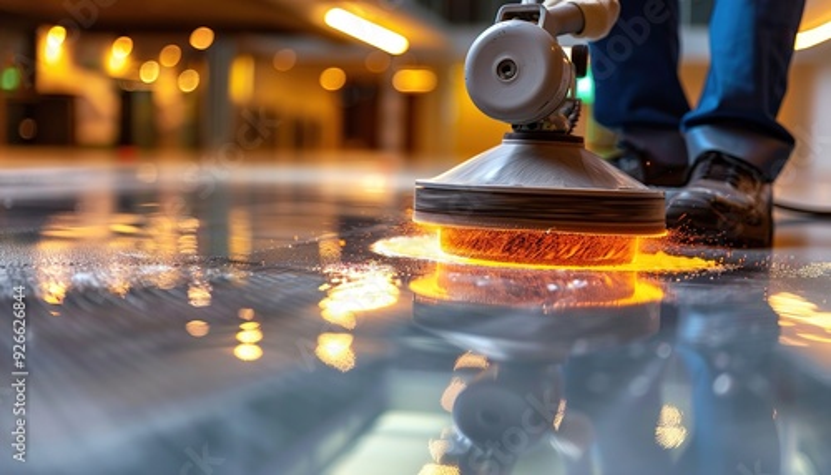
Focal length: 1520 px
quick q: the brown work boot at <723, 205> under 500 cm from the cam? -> yes
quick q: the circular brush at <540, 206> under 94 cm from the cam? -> no
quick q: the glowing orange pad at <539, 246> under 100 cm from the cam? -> no
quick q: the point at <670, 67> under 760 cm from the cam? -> yes
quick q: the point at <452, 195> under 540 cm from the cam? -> yes
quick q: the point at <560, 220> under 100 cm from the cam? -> no
